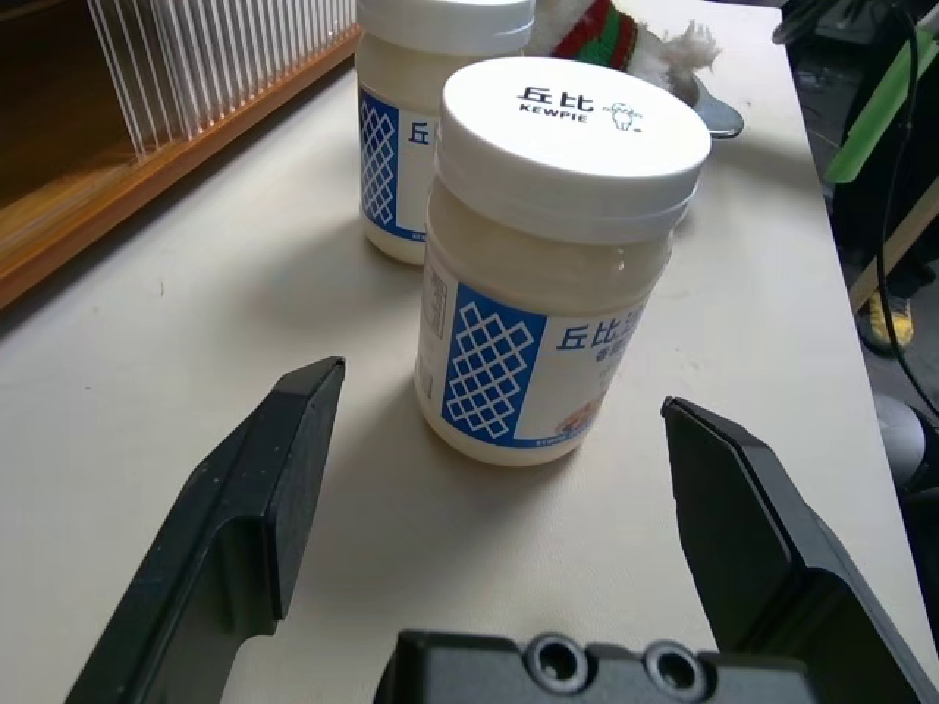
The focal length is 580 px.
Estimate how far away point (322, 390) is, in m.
0.094
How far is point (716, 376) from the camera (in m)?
0.215
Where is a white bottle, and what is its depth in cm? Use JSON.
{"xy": [568, 162], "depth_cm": 11.5}
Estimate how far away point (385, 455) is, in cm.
17.6
